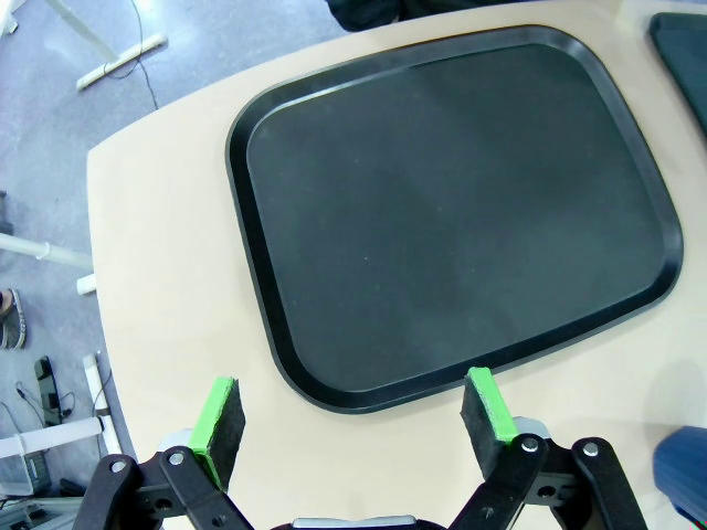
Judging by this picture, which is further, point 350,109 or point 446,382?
point 350,109

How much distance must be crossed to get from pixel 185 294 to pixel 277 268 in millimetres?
83

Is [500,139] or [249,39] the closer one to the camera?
[500,139]

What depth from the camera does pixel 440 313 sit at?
0.906 ft

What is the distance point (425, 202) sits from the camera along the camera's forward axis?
28.9 centimetres

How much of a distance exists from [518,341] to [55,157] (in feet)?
6.381

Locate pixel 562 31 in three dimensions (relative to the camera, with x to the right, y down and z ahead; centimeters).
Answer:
(19.8, -22.6, 29.2)

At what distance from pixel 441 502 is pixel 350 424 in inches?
3.66

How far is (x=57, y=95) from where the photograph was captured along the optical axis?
147.6cm

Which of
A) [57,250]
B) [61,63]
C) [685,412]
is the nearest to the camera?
[685,412]

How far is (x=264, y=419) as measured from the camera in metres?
0.282

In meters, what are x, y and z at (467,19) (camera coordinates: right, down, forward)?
(0.108, -0.237, 0.313)

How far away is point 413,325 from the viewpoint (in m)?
0.277

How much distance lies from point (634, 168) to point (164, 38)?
1814 millimetres

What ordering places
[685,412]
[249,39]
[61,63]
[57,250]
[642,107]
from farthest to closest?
1. [61,63]
2. [249,39]
3. [57,250]
4. [642,107]
5. [685,412]

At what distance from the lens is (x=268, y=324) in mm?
275

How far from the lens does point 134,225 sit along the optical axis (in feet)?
1.042

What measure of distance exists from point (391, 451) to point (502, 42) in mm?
352

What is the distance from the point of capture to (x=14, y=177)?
4.725 ft

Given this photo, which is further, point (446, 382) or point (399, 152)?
point (399, 152)

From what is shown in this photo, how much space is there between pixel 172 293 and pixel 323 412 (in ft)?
0.503

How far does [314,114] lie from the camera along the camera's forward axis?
1.012 feet

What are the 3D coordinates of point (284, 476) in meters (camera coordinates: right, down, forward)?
(-0.052, 0.156, 0.274)
